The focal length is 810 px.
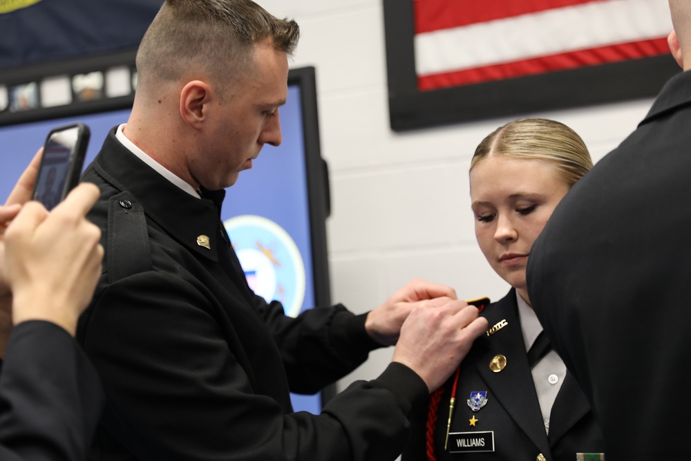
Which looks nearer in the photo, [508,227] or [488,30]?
[508,227]

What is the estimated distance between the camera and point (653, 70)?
2113 millimetres

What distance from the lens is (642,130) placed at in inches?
38.9

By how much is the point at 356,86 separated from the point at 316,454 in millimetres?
1415

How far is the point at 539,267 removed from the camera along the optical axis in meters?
1.04

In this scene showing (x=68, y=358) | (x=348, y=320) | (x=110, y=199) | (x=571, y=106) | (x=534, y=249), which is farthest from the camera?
(x=571, y=106)

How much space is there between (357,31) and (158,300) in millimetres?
1438

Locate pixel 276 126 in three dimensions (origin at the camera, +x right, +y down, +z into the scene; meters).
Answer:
(-0.14, -0.21, 1.62)

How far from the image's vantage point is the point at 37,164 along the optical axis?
1.16 m

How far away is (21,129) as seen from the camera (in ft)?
8.34

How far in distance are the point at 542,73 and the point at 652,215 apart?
4.49 feet

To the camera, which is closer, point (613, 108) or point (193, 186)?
point (193, 186)

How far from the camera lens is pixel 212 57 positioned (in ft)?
4.97

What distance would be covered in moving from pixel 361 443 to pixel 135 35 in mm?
1878

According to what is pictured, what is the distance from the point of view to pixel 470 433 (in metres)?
1.50

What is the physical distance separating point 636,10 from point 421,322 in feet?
3.83

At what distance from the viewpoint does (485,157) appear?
1.58m

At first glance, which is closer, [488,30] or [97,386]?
[97,386]

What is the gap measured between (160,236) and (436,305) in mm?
564

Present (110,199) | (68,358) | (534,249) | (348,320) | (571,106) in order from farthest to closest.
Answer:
(571,106) → (348,320) → (110,199) → (534,249) → (68,358)

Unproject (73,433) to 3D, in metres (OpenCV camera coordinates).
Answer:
(-0.27, 0.20, 0.81)

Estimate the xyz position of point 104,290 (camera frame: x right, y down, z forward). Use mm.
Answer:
(-372, 93, 1249)

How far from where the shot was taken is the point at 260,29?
1558 mm
